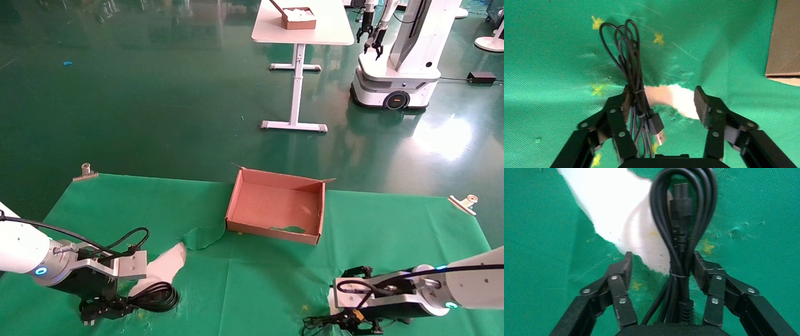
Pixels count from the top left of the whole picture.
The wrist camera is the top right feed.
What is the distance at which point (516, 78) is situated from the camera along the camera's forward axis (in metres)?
0.14

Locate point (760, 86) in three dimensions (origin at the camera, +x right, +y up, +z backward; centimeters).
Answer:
(14.4, -0.1, -20.3)

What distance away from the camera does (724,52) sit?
192mm

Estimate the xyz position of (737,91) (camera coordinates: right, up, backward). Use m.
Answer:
(0.111, -0.008, -0.200)

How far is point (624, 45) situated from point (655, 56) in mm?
36

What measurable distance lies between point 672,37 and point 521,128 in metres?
0.18

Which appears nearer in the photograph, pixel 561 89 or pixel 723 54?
pixel 561 89

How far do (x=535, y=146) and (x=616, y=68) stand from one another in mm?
110

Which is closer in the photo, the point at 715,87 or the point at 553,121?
the point at 553,121

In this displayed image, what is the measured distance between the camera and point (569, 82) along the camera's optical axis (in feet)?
0.50

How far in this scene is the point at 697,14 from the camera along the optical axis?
0.591 feet

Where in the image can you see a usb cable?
[631,73]

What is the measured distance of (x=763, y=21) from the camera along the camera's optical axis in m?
0.20

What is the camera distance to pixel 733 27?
7.58 inches

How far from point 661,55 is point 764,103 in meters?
0.15

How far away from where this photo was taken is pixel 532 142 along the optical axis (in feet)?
0.48

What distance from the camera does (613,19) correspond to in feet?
0.53
